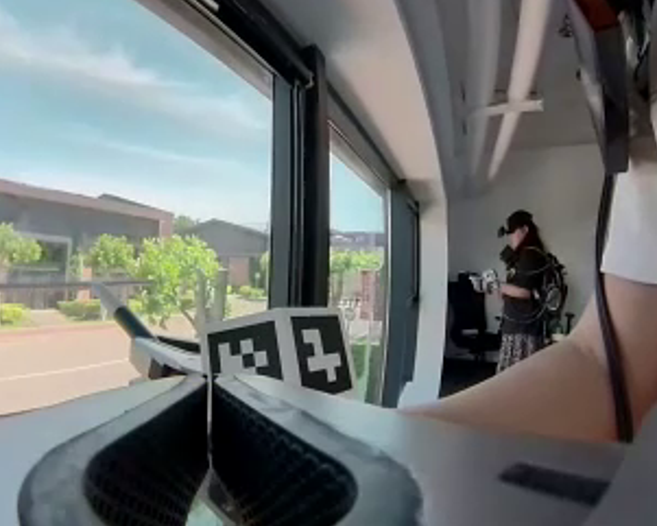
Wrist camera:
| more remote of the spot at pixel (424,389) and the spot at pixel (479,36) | The spot at pixel (424,389). |
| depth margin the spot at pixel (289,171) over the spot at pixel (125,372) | 37.5 centimeters. |
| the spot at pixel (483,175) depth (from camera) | 323.5 centimeters. |
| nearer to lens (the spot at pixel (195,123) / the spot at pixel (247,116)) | The spot at pixel (195,123). |
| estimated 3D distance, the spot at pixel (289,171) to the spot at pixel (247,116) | 17.8 centimeters. |
